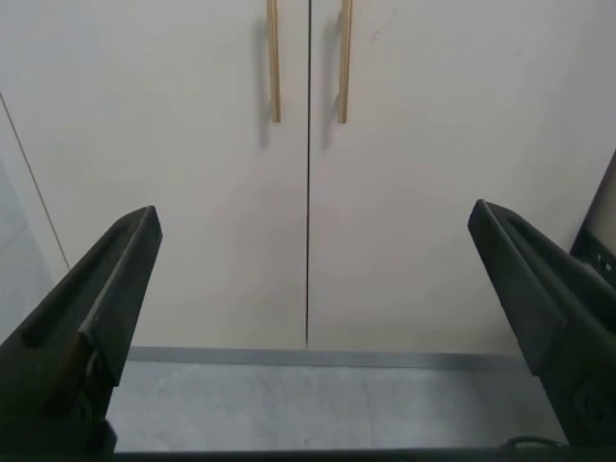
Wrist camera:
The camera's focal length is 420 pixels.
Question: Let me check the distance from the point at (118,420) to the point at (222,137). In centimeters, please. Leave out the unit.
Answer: 62.2

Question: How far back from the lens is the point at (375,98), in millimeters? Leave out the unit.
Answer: 516

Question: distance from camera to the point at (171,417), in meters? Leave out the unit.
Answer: 0.811

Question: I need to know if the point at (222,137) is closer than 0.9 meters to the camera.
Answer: Yes

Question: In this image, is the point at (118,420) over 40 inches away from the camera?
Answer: No

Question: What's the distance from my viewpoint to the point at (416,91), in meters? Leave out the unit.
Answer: 0.512

